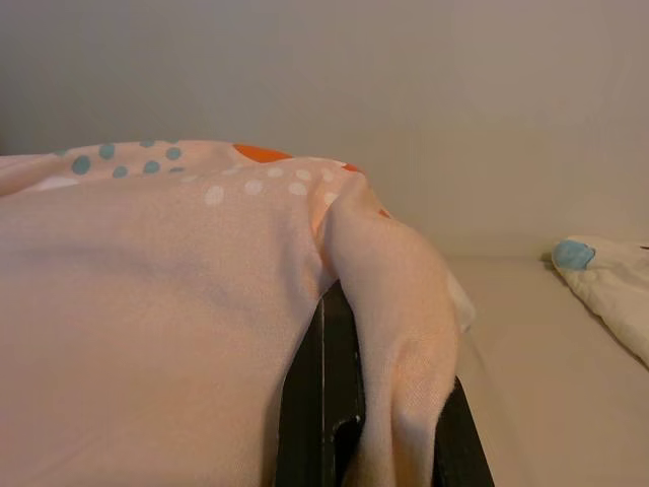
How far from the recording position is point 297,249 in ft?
0.354

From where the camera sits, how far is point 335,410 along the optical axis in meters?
0.065

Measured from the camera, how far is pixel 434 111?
2.758 ft

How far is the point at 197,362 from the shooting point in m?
0.089

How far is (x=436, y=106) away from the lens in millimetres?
837

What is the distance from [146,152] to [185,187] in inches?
1.45

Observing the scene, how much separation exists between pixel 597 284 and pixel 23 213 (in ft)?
3.181

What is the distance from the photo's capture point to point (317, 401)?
6.7 centimetres

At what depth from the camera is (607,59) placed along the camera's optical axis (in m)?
0.814

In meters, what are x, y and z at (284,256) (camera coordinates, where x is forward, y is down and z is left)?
(0.108, 0.004, 0.010)

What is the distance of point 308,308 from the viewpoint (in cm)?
9.7

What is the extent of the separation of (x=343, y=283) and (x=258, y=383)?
0.028 m

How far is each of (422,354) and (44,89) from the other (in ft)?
3.368

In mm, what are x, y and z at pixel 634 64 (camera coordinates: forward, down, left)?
(816, -350, -621)

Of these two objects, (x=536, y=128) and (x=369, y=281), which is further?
(x=536, y=128)

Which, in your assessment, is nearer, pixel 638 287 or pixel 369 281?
pixel 369 281

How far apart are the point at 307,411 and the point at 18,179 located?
0.399ft

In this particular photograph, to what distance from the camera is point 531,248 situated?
98.2 cm

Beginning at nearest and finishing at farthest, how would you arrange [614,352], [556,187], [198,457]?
[198,457] < [614,352] < [556,187]

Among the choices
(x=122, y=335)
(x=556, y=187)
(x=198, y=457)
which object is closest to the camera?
(x=198, y=457)

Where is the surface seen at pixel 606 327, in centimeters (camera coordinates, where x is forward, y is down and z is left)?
(77.2, 16.7, -53.6)

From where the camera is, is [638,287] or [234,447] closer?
[234,447]

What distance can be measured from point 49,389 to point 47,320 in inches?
0.77
